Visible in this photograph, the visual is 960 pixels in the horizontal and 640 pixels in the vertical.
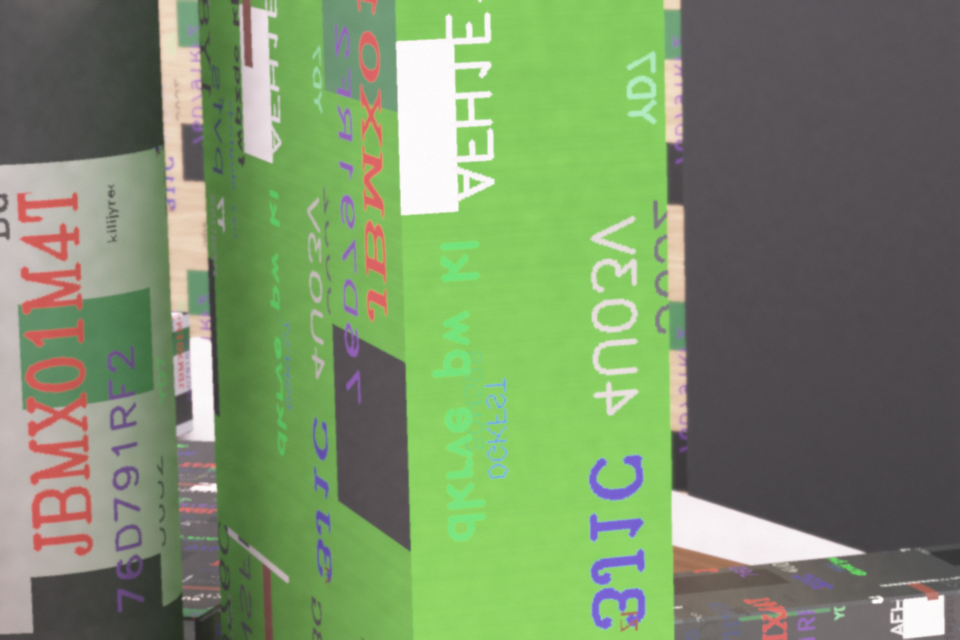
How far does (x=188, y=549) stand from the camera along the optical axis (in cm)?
94.6

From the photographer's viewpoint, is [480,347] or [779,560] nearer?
[480,347]

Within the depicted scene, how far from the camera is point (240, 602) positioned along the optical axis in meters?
0.85

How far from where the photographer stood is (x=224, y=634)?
0.87 m

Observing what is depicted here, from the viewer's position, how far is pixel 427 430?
2.309 feet

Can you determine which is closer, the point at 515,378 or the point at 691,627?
the point at 515,378

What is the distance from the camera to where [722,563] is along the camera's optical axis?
1026 mm

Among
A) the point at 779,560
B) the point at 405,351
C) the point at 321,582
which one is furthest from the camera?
the point at 779,560

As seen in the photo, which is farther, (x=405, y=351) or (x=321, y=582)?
(x=321, y=582)

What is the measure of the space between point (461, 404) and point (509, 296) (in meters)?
0.02

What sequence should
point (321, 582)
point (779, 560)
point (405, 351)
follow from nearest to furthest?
point (405, 351)
point (321, 582)
point (779, 560)

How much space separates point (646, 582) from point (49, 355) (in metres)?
0.16

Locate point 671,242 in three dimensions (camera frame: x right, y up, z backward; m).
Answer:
(0.194, 0.078, -3.478)

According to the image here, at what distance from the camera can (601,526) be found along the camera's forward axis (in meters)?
0.72

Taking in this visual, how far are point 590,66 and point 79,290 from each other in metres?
0.15

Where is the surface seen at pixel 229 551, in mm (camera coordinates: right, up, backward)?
(-63, -58, -858)

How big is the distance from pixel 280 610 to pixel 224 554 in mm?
54

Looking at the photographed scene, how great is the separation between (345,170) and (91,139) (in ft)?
0.28

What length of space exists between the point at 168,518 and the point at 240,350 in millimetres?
44

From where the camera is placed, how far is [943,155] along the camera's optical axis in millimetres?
1404

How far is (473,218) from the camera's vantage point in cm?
70.0

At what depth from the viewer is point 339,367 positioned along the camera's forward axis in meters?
0.75

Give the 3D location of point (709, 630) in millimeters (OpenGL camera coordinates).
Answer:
(54, -73, -804)
